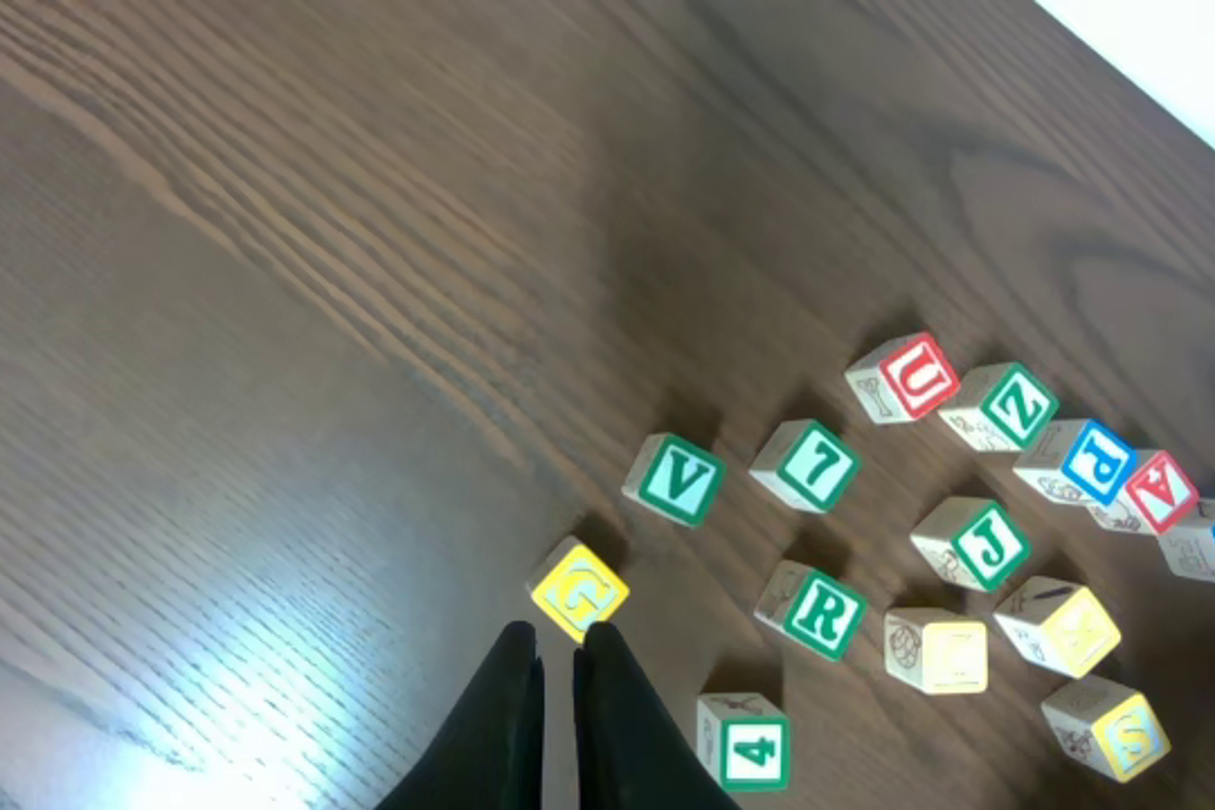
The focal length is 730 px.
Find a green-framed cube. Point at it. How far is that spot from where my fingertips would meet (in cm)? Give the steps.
Where the fingertips would meet: at (544, 664), depth ≈ 9.5 cm
Green-framed cube: at (804, 469), depth ≈ 31.0 cm
Forward = object depth − fingertip depth = 31.0 − 9.5 = 21.5 cm
Right of the fingertips ≈ 10.8 cm
Down from the fingertips ≈ -0.7 cm
Total distance = √(forward² + right² + down²) = √(21.5² + 10.8² + (-0.7)²) = 24.1 cm
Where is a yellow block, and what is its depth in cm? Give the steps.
Pixel: (579, 595)
Edges: (555, 619), (606, 568)
Apparent span = √((606 − 555)² + (619 − 568)²) = 72 px
Actual span ≈ 2.9 cm
Distance from the camera = focal length × actual span / apparent span = 730 × 2.9 / 72 = 29.4 cm
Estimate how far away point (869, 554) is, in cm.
34.3
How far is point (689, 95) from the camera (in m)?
0.35
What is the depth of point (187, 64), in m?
0.32
